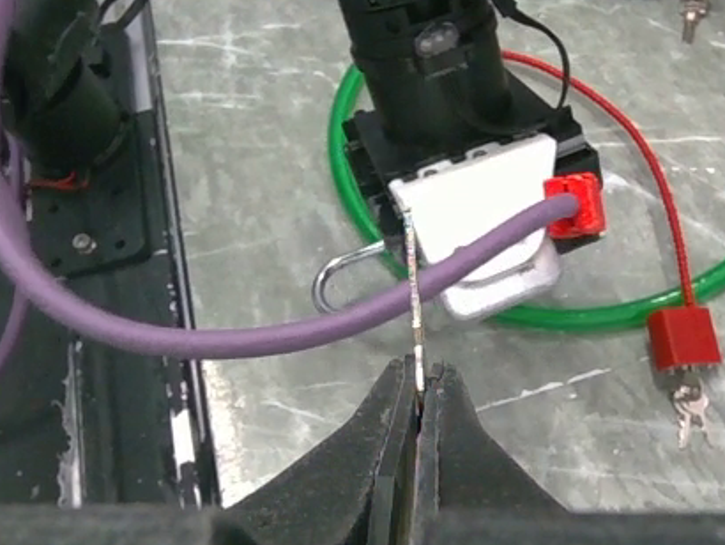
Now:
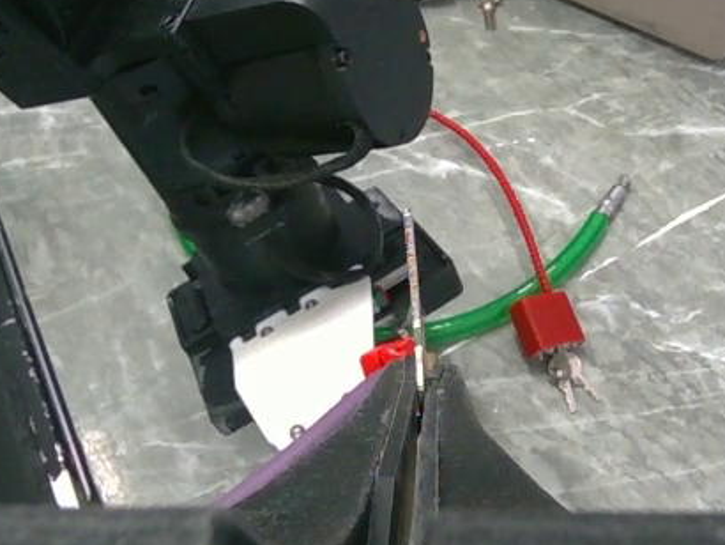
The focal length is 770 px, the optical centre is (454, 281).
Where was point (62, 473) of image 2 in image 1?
[183, 411]
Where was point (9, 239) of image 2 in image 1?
[175, 170]
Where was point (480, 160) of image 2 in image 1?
[652, 180]
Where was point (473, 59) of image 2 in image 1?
[665, 70]
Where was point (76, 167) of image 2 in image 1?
[248, 110]
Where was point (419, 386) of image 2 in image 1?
on the gripper
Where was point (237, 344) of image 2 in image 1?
moved
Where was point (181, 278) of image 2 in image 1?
[327, 243]
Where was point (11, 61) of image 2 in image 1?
moved
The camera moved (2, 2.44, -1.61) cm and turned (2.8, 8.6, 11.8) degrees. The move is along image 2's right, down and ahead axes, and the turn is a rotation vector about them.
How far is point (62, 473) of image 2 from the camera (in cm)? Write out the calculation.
Match in image 1: (183, 411)
Lens distortion: small
Without the rotation = (183, 411) rotated by (-2.8, -8.6, -11.8) degrees = (81, 529)
Shift in y = 529 - 473 = 56 px
Pixels from centre = 529 - 281 = 248 px
Depth = (focal length × move down - pixels from centre × move ahead) / shift = (770 × 2.44 - 248 × (-1.61)) / 56 = (1878.8 - (-399.28)) / 56 = 2278.08 / 56 = 40.7 cm
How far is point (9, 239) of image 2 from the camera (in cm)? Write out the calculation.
Match in image 1: (175, 170)
Lens distortion: small
Without the rotation = (175, 170) rotated by (-2.8, -8.6, -11.8) degrees = (23, 277)
Shift in y = 277 - 239 = 38 px
Pixels from centre = 277 - 281 = -4 px
Depth = (focal length × move down - pixels from centre × move ahead) / shift = (770 × 2.44 - (-4) × (-1.61)) / 38 = (1878.8 - 6.44) / 38 = 1872.36 / 38 = 49.3 cm
